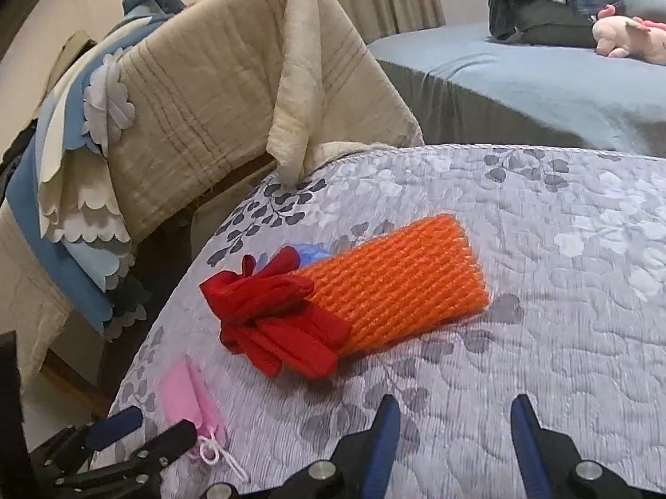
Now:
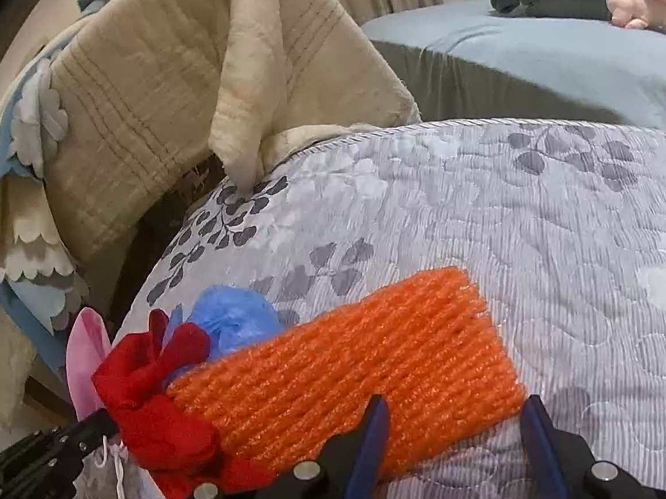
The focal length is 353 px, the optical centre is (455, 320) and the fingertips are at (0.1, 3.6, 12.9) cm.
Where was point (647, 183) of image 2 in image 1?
[574, 187]
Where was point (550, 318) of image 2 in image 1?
[498, 260]
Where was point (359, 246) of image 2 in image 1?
[384, 224]
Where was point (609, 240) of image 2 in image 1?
[540, 220]
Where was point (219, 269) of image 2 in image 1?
[276, 240]
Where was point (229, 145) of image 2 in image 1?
[285, 151]
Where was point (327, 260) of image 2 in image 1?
[363, 232]
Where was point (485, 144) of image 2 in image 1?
[468, 162]
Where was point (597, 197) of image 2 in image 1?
[538, 195]
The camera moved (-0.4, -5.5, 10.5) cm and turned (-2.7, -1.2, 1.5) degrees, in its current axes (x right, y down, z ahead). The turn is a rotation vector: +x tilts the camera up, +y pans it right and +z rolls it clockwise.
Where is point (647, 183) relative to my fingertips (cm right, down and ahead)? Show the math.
Same point in image 1: (574, 187)
Lens distortion: too large to triangulate
Depth by eye: about 17.6 cm
Right of the camera: about 11.4 cm
Down from the camera: about -8.1 cm
From the fingertips = (right, down, depth) - fingertips = (11.4, -8.1, 17.6) - (0.1, 3.6, 12.9) = (11.3, -11.7, 4.7) cm
Would closing now pinch that exact spot? no
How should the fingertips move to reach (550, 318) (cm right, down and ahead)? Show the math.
Same point in image 1: (498, 260)
Lens distortion: small
Without the rotation = (498, 260) rotated by (2.7, 1.2, -1.5) degrees = (504, 241)
Parallax in y = 241 - 318 = -77 px
Pixels from centre = 241 - 320 = -79 px
Depth = (focal length * move down - pixels from centre * move ahead) / parallax = (353 * (-5.5) - (-79) * 10.5) / (-77) = (-1941.5 - (-829.5)) / (-77) = -1112 / (-77) = 14.4 cm
Right of the camera = (x - centre x) * depth / focal length = (550 - 455) * 14.4 / 353 = 3.9 cm
Down from the camera = (y - centre y) * depth / focal length = (318 - 320) * 14.4 / 353 = -0.1 cm
From the fingertips = (right, down, depth) - fingertips = (3.9, -0.1, 14.4) - (0.1, 3.6, 12.9) = (3.8, -3.7, 1.5) cm
Would closing now pinch that exact spot? no
